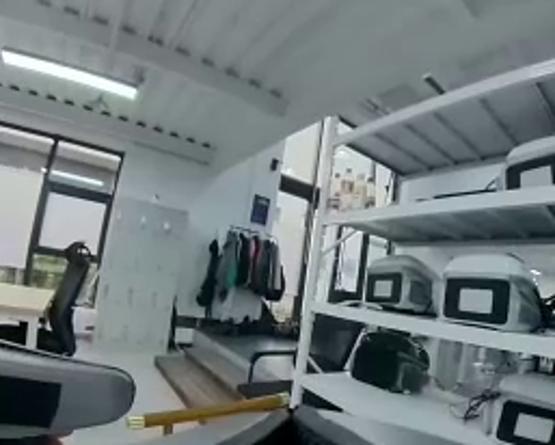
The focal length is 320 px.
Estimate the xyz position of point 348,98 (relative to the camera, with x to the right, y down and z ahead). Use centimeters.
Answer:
(55.1, -98.5, 247.3)

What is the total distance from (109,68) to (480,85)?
119.32 inches

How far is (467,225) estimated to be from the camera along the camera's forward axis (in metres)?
1.247

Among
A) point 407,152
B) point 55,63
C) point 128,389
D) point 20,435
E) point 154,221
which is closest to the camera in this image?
point 20,435

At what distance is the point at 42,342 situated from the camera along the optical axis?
1.781 metres

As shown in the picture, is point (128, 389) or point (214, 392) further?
point (214, 392)

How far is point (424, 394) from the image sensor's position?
1295 mm

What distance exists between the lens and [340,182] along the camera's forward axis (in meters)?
1.565

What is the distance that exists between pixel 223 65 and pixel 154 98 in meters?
1.108

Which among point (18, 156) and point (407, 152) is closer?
point (407, 152)

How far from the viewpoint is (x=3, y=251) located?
336.3 centimetres

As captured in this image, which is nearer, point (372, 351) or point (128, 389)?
point (128, 389)

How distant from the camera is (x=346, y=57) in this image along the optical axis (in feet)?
7.763

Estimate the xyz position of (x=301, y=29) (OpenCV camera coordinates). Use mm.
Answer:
(157, -1387, 2176)

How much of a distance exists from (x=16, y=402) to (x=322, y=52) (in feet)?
8.870

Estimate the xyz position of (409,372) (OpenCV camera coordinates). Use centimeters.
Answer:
(59.1, 67.1, 130.7)

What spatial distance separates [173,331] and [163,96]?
2.823 metres

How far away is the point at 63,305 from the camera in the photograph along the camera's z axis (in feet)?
6.175

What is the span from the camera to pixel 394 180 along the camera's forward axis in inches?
76.73

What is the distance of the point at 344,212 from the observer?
1.462 metres

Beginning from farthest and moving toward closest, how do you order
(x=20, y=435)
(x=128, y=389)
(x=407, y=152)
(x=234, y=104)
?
(x=234, y=104)
(x=407, y=152)
(x=128, y=389)
(x=20, y=435)

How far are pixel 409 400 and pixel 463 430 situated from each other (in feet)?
1.028

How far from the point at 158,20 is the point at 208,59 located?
1.770 feet
